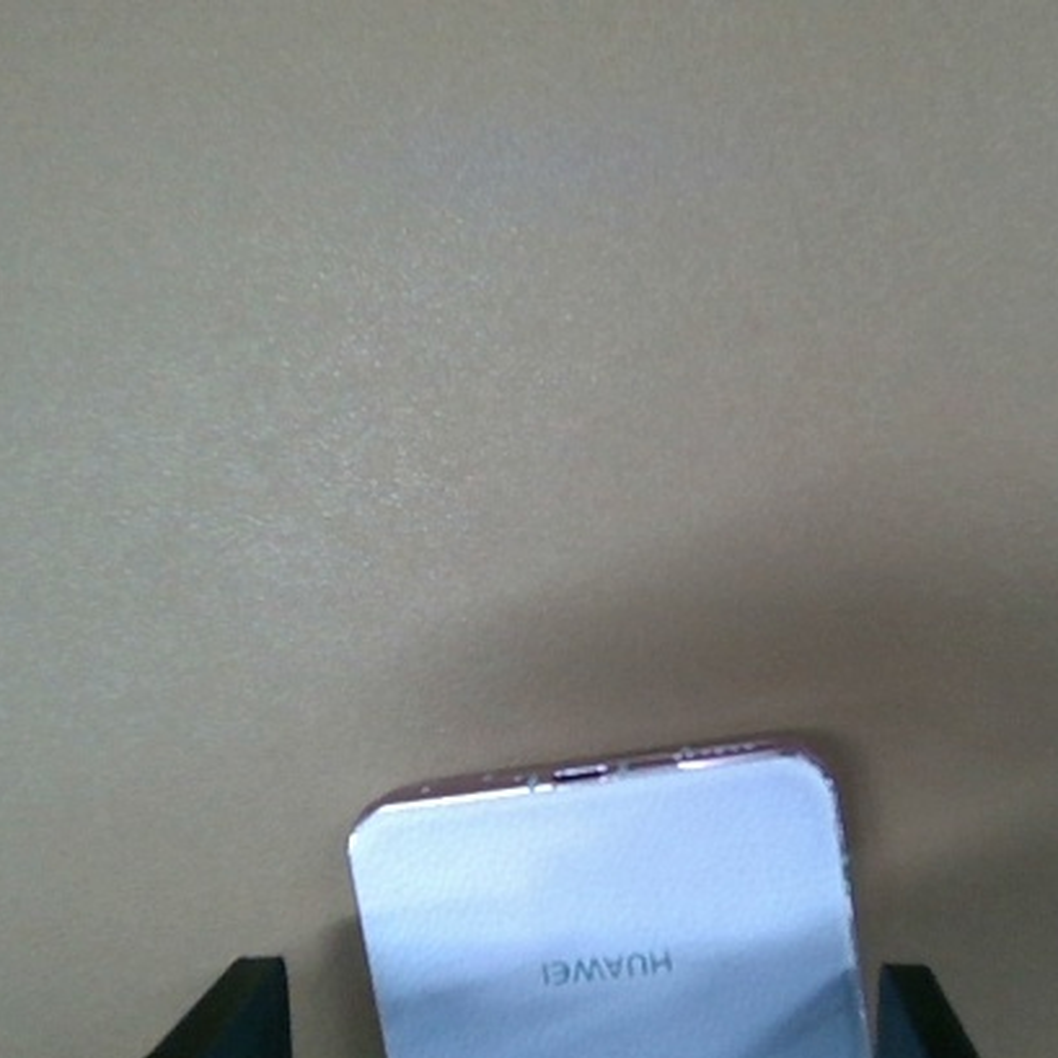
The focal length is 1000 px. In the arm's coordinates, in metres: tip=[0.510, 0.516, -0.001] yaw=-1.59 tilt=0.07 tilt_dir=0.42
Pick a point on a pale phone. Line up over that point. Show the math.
Pale phone: pixel (614, 999)
Going straight down, the gripper lands at: (592, 989)
Gap right in the image ≈ 0.004 m
Gap up in the image ≈ 0.004 m
Image right, in the arm's axes = (cos(yaw), sin(yaw)) = (cos(-1.59), sin(-1.59)) = (-0.019, -1.000)
Image up, in the arm's axes = (-sin(yaw), cos(yaw)) = (1.000, -0.019)
Move = gap right · image right + gap up · image up = 0.004 · (-0.019, -1.000) + 0.004 · (1.000, -0.019) = (0.004, -0.004) m
Goal = tip + move = (0.510, 0.516) + (0.004, -0.004) = (0.514, 0.512) m
Distance to move = √(0.004² + (-0.004)²) = 0.006 m
Lined up before the move (within 0.02 m)? 0.006 < 0.02, so yes
